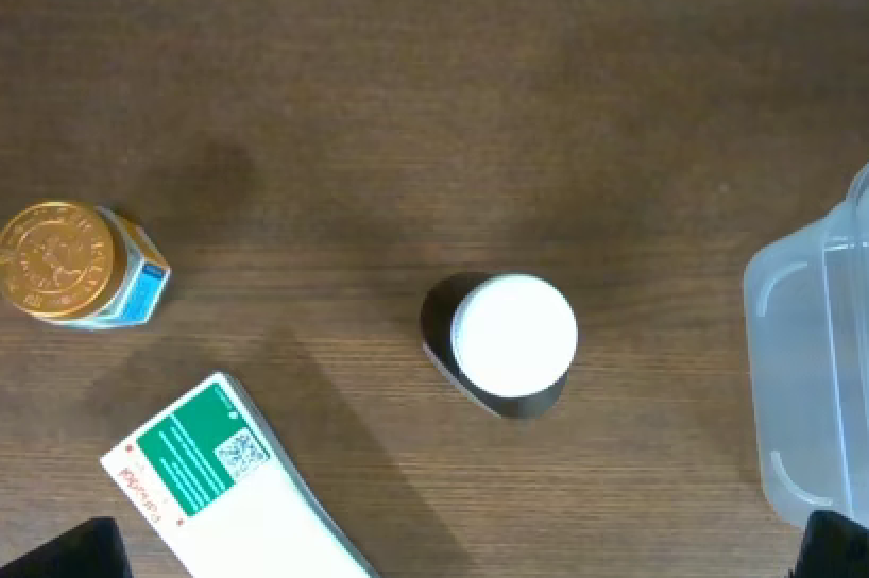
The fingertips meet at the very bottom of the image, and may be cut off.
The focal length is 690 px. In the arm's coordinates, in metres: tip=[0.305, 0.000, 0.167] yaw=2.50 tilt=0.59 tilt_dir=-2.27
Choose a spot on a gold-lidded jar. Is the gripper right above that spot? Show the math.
Gold-lidded jar: at (58, 245)
Going straight down, the gripper lands at: (447, 455)
Gap right in the image ~ -0.126 m
Gap up in the image ~ 0.069 m
Image right, in the arm's axes = (cos(yaw), sin(yaw)) = (cos(2.50), sin(2.50)) = (-0.801, 0.598)
Image up, in the arm's axes = (-sin(yaw), cos(yaw)) = (-0.598, -0.801)
Move = gap right * image right + gap up * image up = -0.126 * (-0.801, 0.598) + 0.069 * (-0.598, -0.801) = (0.060, -0.131) m
Target = tip + move = (0.305, 0.000) + (0.060, -0.131) = (0.365, -0.131) m
Length of the move = sqrt(0.060**2 + (-0.131)**2) = 0.144 m
Lined up (within 0.02 m)? 0.144 >= 0.02, so no
